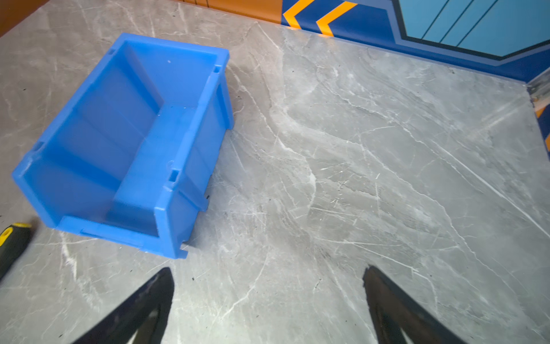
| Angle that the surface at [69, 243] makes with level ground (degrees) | 0 |
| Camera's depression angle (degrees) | 66 |
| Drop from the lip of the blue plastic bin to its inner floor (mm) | 111 |
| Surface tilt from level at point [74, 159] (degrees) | 88 |
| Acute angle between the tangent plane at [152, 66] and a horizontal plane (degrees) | 88 |
